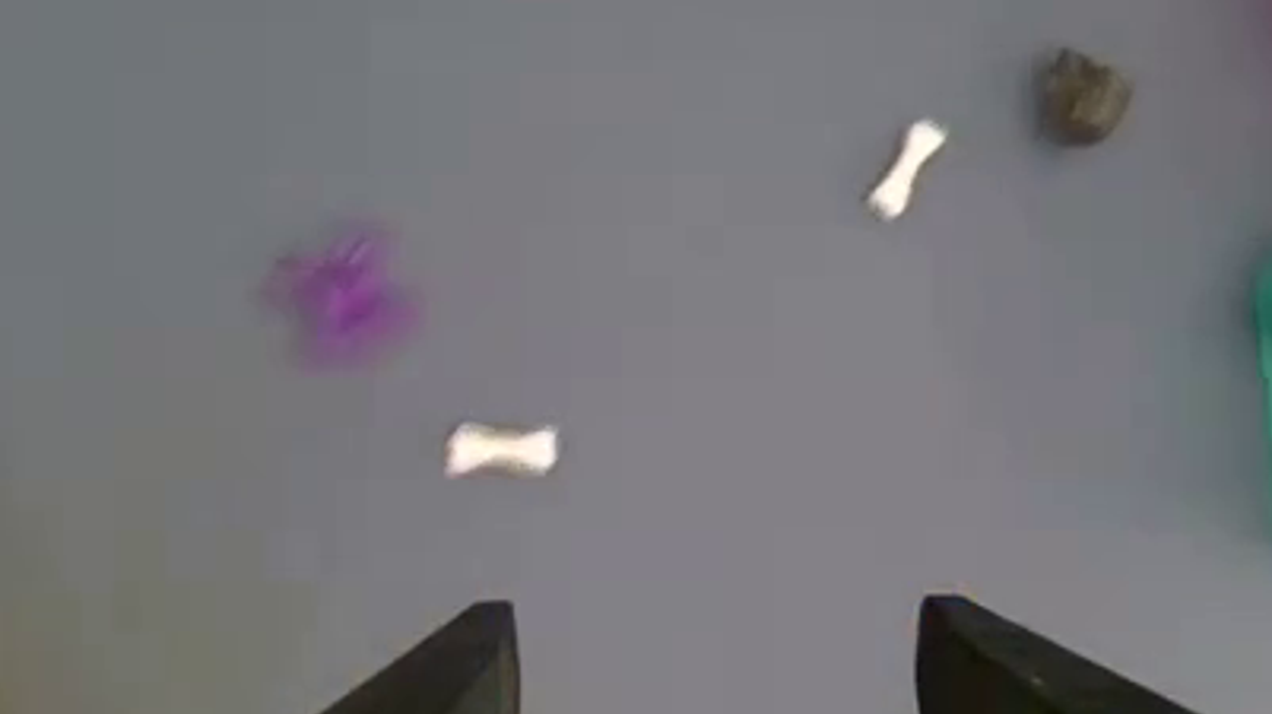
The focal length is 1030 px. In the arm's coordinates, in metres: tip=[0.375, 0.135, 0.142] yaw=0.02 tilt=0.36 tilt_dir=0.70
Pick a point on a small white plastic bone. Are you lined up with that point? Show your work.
Small white plastic bone: at (483, 449)
Spot straight below the gripper: (492, 488)
Offset right in the image ≈ -0.002 m
Offset up in the image ≈ 0.009 m
Image right, in the arm's axes = (cos(yaw), sin(yaw)) = (cos(0.02), sin(0.02)) = (1.000, 0.020)
Image up, in the arm's axes = (-sin(yaw), cos(yaw)) = (-0.020, 1.000)
Move = offset right · image right + offset up · image up = -0.002 · (1.000, 0.020) + 0.009 · (-0.020, 1.000) = (-0.002, 0.009) m
Target = tip + move = (0.375, 0.135) + (-0.002, 0.009) = (0.373, 0.144) m
Length of the move = √((-0.002)² + 0.009²) = 0.009 m
Lined up (within 0.02 m)? 0.009 < 0.02, so yes
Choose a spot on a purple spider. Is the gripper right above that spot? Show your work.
Purple spider: at (344, 296)
Spot straight below the gripper: (492, 488)
Offset right in the image ≈ -0.033 m
Offset up in the image ≈ 0.044 m
Image right, in the arm's axes = (cos(yaw), sin(yaw)) = (cos(0.02), sin(0.02)) = (1.000, 0.020)
Image up, in the arm's axes = (-sin(yaw), cos(yaw)) = (-0.020, 1.000)
Move = offset right · image right + offset up · image up = -0.033 · (1.000, 0.020) + 0.044 · (-0.020, 1.000) = (-0.034, 0.043) m
Target = tip + move = (0.375, 0.135) + (-0.034, 0.043) = (0.341, 0.178) m
Length of the move = √((-0.034)² + 0.043²) = 0.055 m
Lined up (within 0.02 m)? 0.055 ≥ 0.02, so no
